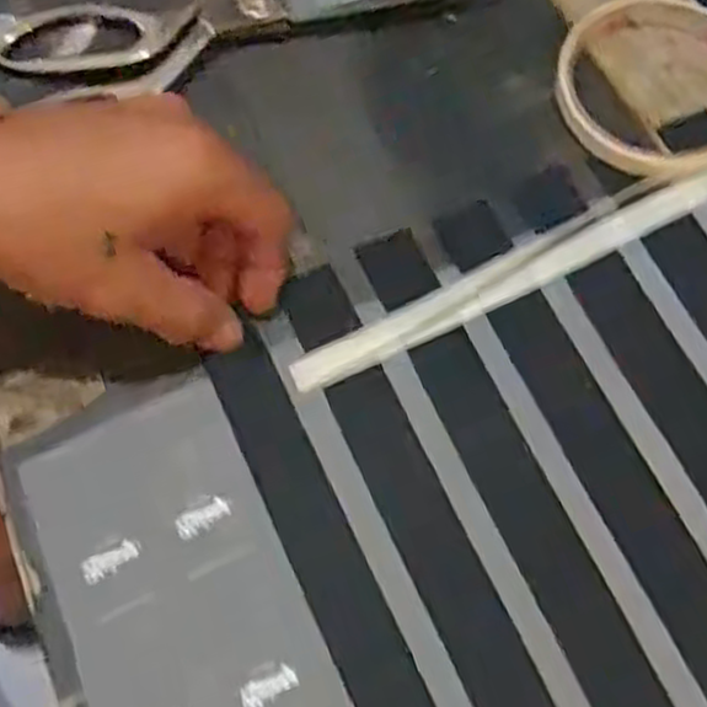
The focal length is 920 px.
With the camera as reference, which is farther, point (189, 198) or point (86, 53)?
point (86, 53)

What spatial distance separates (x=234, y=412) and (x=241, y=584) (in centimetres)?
6.3

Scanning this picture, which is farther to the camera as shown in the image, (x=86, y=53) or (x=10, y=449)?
(x=86, y=53)

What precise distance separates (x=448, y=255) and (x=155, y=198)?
13.3cm

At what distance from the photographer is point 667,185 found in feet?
1.25

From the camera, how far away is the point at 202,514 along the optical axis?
349 mm

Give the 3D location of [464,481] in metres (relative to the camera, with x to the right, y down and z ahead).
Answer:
(0.044, 0.050, 0.379)

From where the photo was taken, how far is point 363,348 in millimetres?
365

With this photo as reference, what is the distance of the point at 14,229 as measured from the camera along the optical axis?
283 mm

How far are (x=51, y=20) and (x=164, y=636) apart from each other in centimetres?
27.7

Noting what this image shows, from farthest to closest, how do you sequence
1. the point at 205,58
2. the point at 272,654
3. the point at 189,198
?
1. the point at 205,58
2. the point at 272,654
3. the point at 189,198

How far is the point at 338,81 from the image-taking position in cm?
40.3

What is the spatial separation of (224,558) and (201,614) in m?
0.02

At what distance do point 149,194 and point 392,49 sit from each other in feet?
0.53

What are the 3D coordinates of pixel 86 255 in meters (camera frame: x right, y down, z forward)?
(-0.088, -0.033, 0.296)

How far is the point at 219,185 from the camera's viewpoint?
306mm

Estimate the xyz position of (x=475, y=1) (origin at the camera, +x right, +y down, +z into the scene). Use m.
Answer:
(0.056, -0.162, 0.406)

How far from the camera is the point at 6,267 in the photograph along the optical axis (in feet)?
0.95

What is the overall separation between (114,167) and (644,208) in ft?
0.71

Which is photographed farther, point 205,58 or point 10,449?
point 205,58

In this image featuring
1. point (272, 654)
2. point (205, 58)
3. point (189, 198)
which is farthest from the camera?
point (205, 58)

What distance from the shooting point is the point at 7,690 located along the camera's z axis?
0.69 m

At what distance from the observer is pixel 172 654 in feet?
1.09
